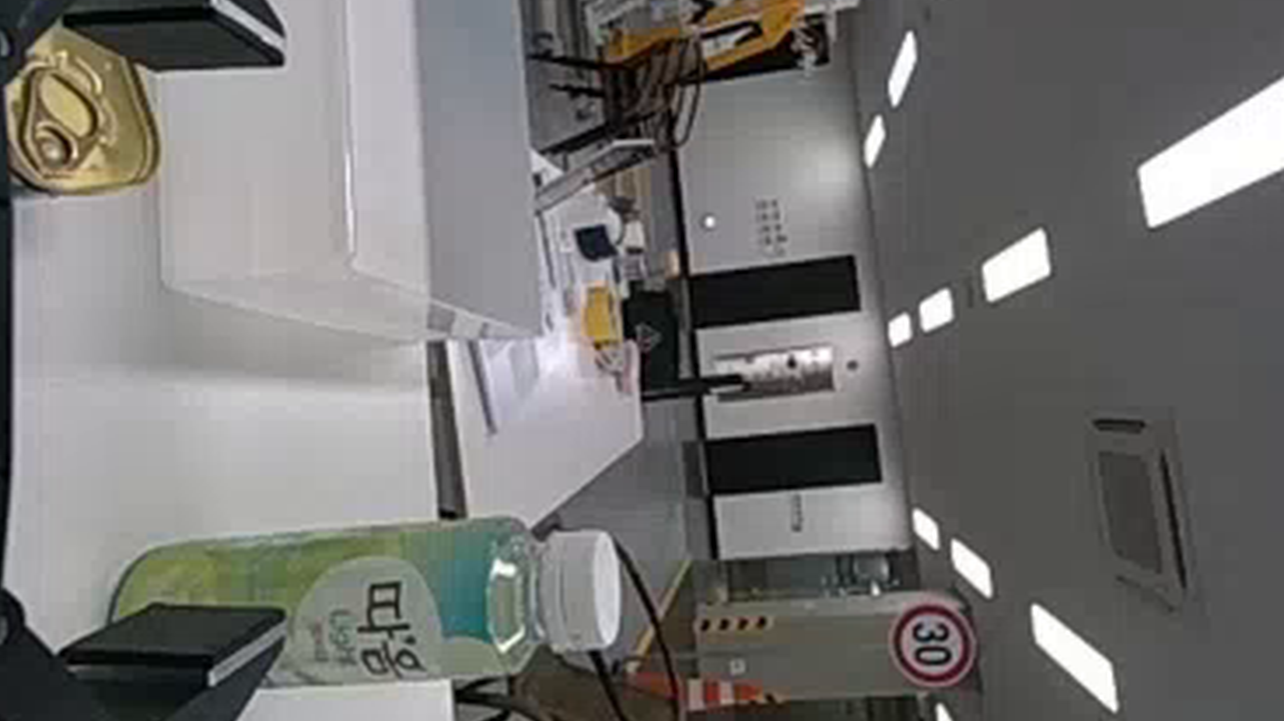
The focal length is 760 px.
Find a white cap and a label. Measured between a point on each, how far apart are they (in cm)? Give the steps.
White cap: at (582, 589), depth: about 25.3 cm
Label: at (365, 621), depth: about 25.2 cm
Offset in the image plane: about 7.3 cm
Depth offset = 25.3 - 25.2 = 0.1 cm
Straight-line distance = sqrt(offset in the image plane^2 + depth offset^2) = sqrt(7.3^2 + 0.1^2) = 7.3 cm
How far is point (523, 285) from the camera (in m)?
0.557
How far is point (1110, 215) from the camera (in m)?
3.470
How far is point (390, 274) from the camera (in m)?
0.516
